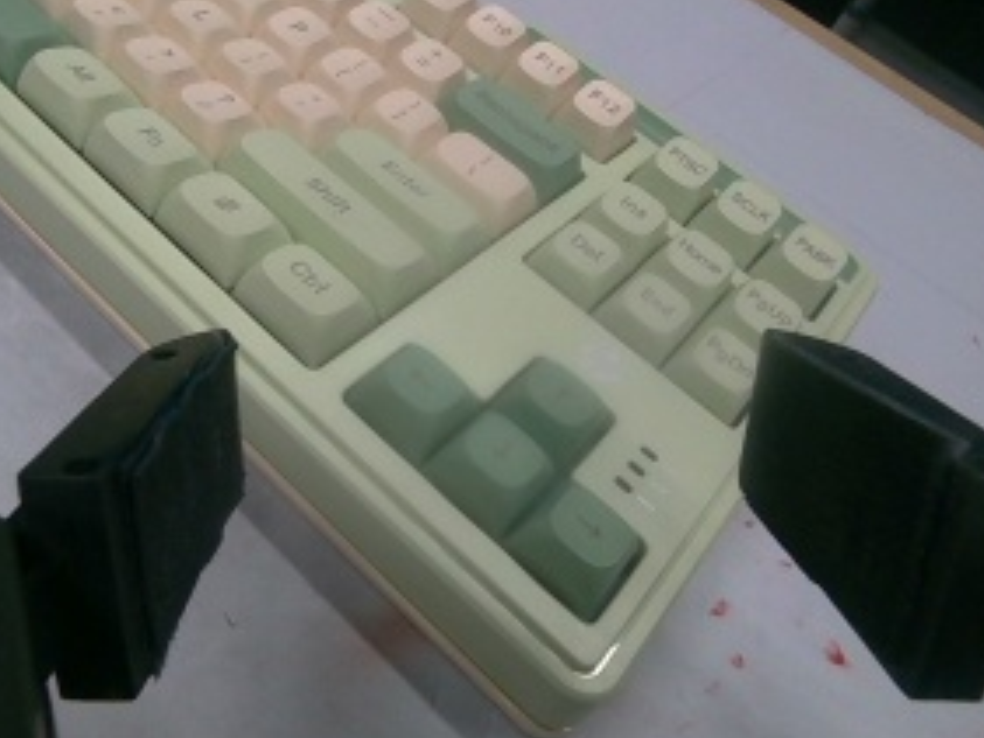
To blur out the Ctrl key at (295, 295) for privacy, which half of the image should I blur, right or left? Left
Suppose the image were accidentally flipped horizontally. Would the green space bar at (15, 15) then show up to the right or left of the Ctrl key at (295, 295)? Right
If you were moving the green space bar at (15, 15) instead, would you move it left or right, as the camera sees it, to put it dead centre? Right
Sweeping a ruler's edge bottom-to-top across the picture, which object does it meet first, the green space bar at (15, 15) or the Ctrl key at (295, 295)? The Ctrl key
